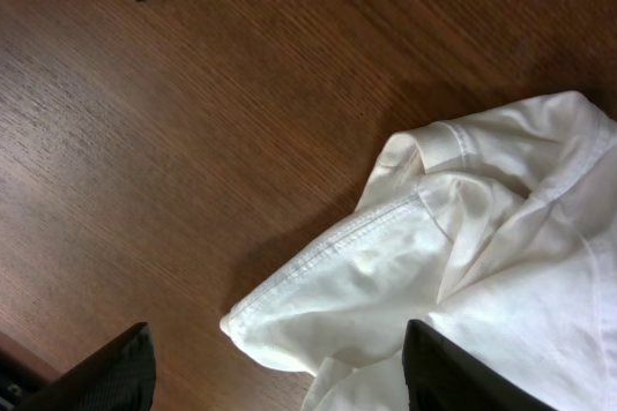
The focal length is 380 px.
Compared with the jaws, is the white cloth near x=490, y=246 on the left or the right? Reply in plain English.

Relative to my fingers, the white cloth is on my right.

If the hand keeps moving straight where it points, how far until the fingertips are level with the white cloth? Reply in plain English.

Only counting the approach direction, the white cloth is forward of the fingertip plane by 75 mm.

